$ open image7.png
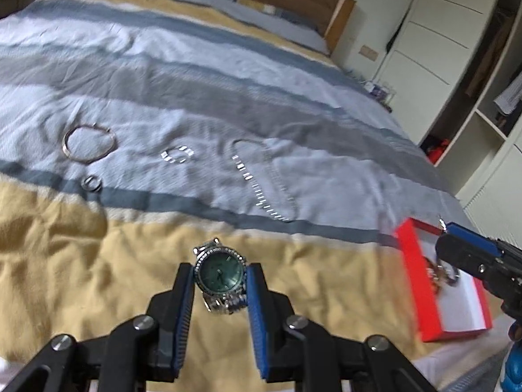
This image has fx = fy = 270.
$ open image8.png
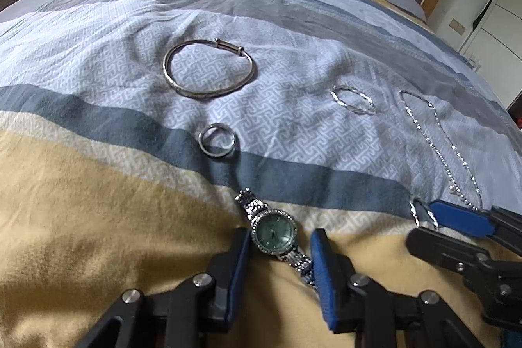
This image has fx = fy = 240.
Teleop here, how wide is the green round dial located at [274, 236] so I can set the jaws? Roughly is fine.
2 centimeters.

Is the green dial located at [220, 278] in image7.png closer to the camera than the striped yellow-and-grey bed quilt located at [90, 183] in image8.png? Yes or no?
No.

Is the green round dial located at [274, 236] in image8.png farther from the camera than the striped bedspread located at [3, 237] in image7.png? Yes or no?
No.

